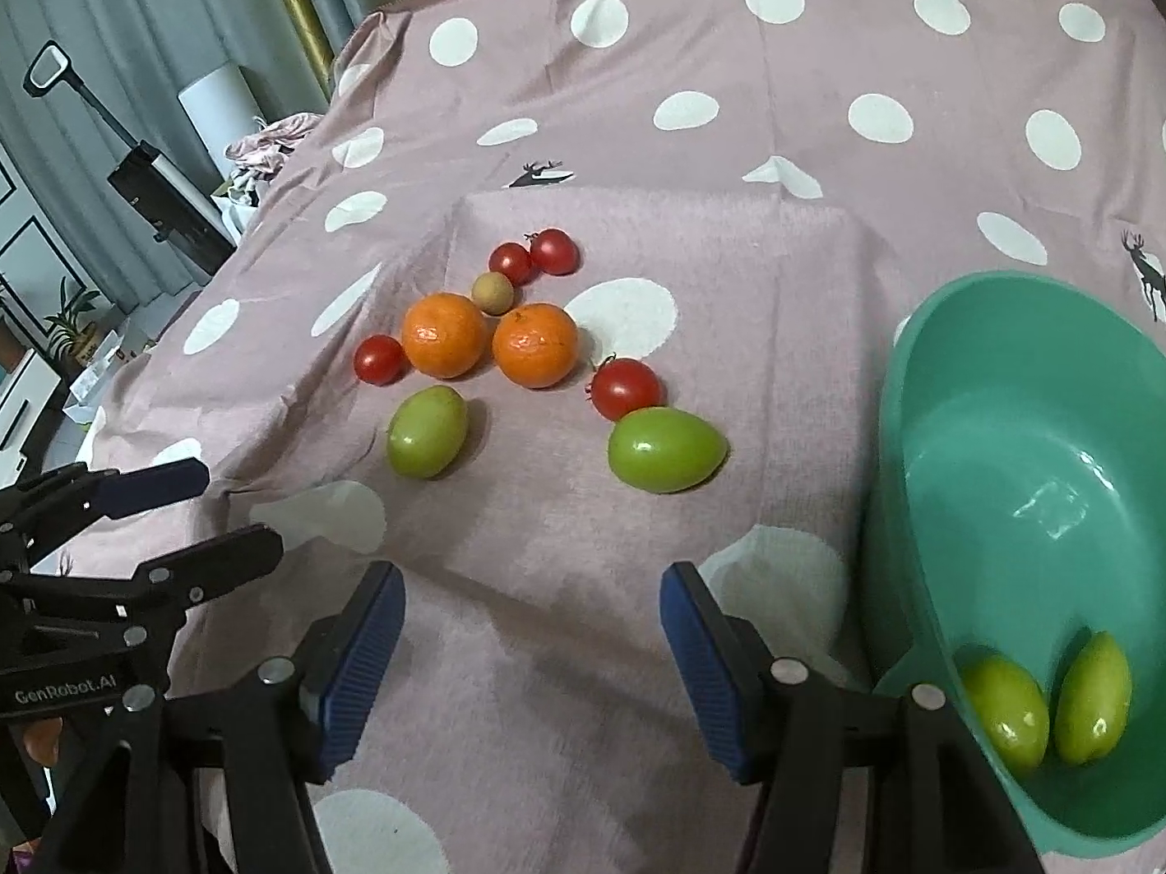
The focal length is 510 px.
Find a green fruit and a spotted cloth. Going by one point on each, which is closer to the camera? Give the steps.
Green fruit: pixel (660, 450), depth ≈ 18.2 cm
Spotted cloth: pixel (528, 705), depth ≈ 13.9 cm
Compare the depths: 13.9 < 18.2
Closer: spotted cloth
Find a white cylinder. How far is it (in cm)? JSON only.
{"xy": [222, 108], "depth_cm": 79.1}
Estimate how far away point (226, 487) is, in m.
0.223
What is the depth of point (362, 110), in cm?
53.2
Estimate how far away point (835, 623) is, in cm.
12.2
